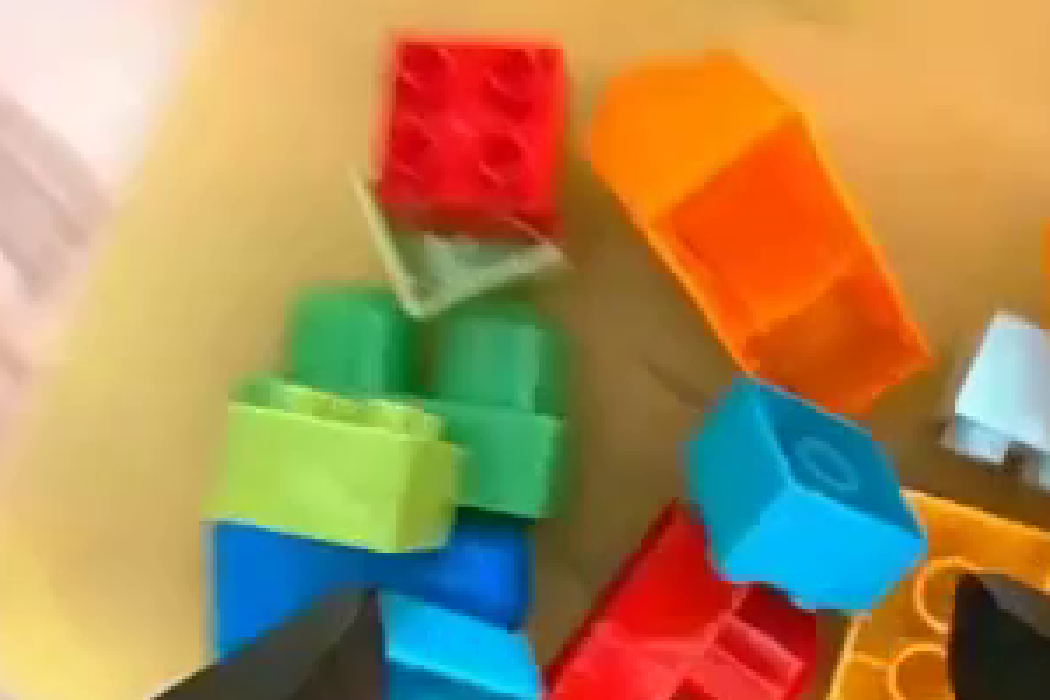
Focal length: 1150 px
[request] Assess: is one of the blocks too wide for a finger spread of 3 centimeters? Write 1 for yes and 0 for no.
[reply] 1
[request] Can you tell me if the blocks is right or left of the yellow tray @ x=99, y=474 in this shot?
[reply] right
